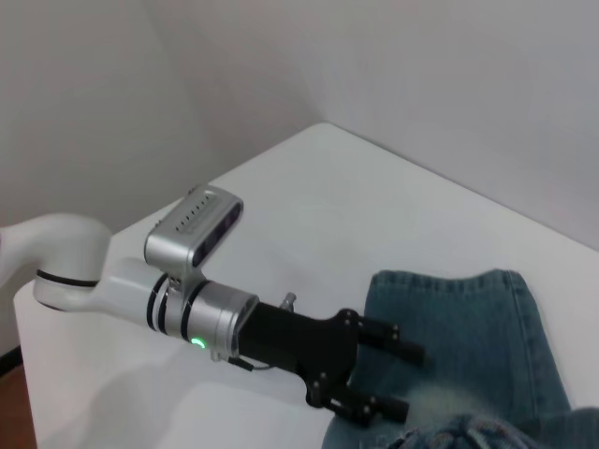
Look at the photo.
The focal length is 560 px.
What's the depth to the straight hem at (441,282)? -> roughly 623 mm
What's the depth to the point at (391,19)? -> roughly 663 mm
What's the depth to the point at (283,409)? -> roughly 562 mm
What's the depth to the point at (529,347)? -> roughly 523 mm
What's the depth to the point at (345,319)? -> roughly 510 mm
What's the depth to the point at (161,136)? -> roughly 1713 mm
